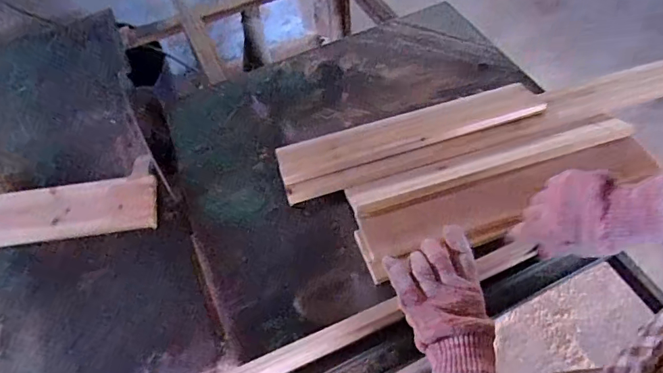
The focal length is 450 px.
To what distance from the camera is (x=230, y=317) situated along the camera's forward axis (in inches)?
22.96

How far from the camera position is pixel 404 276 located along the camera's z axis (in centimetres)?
48.9

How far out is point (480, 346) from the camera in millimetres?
445

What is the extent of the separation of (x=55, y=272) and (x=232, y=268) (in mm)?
254

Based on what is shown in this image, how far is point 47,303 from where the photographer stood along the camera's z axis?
621mm

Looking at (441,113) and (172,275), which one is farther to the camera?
(441,113)

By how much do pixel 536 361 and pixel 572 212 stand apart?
90.2 cm

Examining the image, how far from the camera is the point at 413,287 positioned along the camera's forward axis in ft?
1.578

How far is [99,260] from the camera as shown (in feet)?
2.163

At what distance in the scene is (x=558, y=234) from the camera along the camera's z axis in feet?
1.551

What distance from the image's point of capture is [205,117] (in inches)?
31.18

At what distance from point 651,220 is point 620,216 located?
26 mm

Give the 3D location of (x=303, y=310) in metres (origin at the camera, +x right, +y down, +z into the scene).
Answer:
(-0.036, 0.160, 0.578)

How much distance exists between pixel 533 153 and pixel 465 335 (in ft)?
1.009

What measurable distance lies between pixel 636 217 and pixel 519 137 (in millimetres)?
256

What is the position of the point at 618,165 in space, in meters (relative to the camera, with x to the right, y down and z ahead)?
(0.401, -0.030, 0.623)

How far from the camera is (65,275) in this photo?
646 mm

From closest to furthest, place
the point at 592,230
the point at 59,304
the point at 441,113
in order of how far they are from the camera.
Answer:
the point at 592,230 → the point at 59,304 → the point at 441,113

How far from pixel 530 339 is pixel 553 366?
0.085m

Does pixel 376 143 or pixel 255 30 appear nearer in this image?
pixel 376 143

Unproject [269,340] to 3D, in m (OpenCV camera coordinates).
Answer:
(-0.077, 0.191, 0.557)

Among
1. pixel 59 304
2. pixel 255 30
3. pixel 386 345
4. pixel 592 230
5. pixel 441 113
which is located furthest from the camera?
pixel 255 30

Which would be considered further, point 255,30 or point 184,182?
point 255,30
